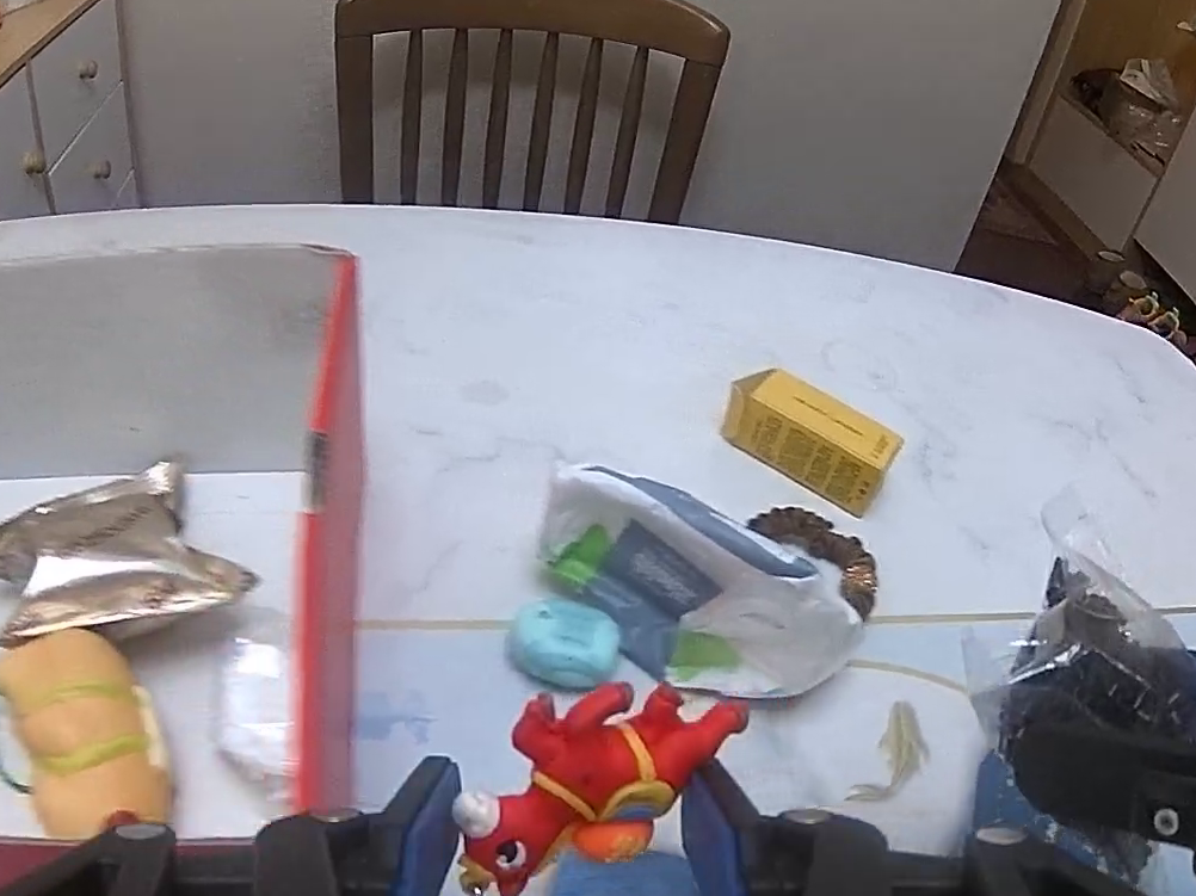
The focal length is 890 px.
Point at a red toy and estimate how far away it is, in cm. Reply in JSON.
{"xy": [596, 784], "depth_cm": 14.0}
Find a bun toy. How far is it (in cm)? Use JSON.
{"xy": [81, 729], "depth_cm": 22.5}
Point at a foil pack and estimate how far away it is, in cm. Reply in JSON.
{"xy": [108, 568], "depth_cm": 26.6}
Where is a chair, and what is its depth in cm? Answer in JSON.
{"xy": [536, 2], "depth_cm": 86.0}
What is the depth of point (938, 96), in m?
1.092
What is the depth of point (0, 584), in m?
0.301
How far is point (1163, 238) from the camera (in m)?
2.054
